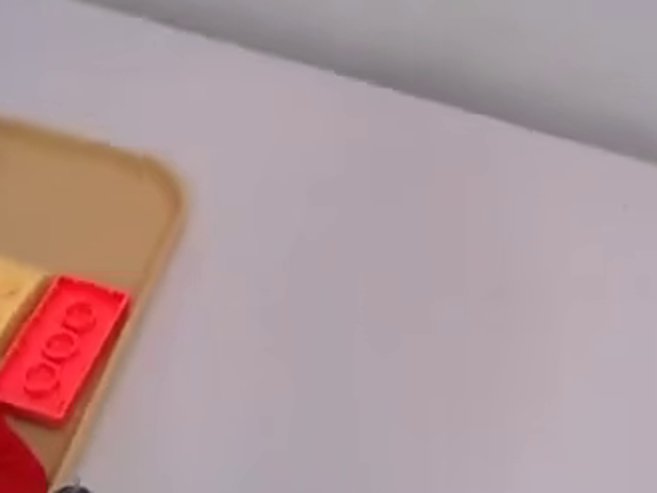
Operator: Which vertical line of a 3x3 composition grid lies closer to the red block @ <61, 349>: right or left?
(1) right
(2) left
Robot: (2) left
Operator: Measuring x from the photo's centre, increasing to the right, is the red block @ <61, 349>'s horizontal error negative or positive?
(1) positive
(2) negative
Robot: (2) negative
